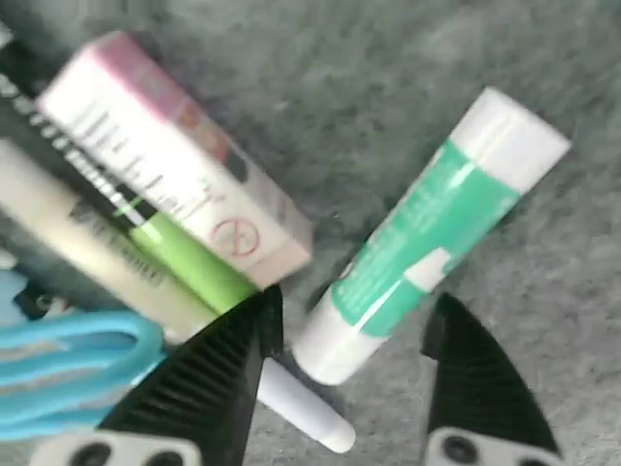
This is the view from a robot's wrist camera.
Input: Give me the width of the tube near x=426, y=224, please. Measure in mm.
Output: around 19 millimeters
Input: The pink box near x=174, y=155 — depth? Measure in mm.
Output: around 86 millimeters
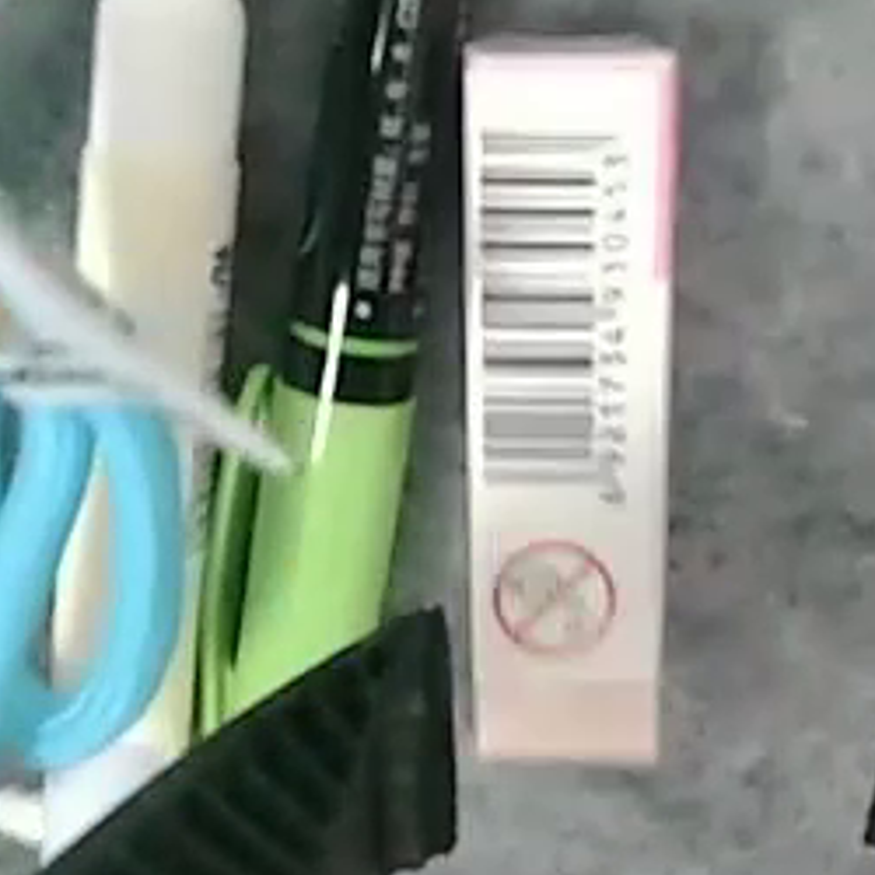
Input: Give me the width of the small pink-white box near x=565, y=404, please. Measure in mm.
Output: around 16 millimeters
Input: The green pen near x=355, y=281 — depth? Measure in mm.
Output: around 125 millimeters
